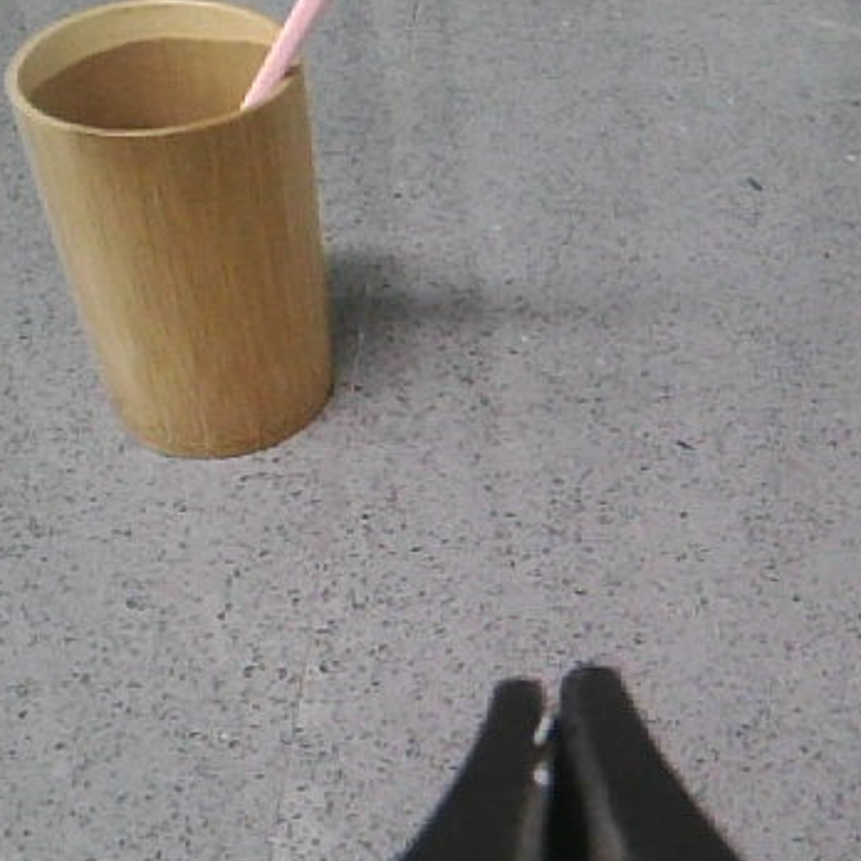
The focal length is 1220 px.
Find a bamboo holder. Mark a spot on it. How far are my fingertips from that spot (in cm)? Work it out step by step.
Where the fingertips would meet: at (584, 768), depth ≈ 11.7 cm
Bamboo holder: at (179, 201), depth ≈ 34.2 cm
Forward = object depth − fingertip depth = 34.2 − 11.7 = 22.5 cm
Right of the fingertips ≈ -10.8 cm
Down from the fingertips ≈ -9.7 cm
Total distance = √(forward² + right² + down²) = √(22.5² + (-10.8)² + (-9.7)²) = 26.8 cm
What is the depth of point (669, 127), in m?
0.59
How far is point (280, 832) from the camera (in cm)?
32.6
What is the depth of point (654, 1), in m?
0.68
